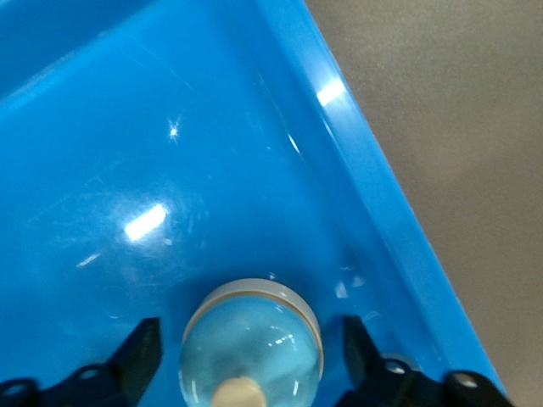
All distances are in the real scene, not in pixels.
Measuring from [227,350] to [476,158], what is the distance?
0.135 m

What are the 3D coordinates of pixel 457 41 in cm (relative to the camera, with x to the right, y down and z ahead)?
(8.1, -7.2, 14.3)

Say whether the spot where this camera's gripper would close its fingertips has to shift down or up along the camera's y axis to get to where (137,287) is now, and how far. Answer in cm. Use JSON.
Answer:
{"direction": "up", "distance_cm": 2.0}

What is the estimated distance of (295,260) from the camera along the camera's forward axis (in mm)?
153

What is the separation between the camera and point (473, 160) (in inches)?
5.79

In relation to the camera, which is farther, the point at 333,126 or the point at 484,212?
the point at 484,212

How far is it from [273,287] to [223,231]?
0.114ft

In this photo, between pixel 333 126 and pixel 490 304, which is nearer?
pixel 333 126

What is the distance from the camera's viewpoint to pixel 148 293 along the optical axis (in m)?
0.159

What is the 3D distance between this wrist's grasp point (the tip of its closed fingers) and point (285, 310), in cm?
3.9

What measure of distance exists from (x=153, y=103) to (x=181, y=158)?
2.8 centimetres

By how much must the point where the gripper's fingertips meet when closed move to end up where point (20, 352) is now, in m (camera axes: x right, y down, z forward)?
(-0.117, 0.015, 0.001)

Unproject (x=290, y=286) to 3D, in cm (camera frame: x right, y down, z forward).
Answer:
(0.8, 3.8, 15.4)

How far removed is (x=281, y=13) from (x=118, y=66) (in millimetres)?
80

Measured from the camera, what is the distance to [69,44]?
0.467 feet

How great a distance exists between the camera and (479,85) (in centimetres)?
14.4

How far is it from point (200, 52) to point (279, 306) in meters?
0.115

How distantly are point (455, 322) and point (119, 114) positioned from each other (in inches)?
6.52

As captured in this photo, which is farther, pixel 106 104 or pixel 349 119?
pixel 106 104

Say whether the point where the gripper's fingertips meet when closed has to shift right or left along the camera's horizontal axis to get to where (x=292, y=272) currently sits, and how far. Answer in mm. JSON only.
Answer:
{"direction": "right", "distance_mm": 20}

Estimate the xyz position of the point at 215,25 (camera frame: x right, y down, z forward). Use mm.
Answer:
(-26, -79, 144)

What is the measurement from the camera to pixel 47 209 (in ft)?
0.513

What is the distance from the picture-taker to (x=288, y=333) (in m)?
0.126

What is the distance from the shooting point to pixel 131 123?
150mm

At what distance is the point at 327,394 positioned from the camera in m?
0.160
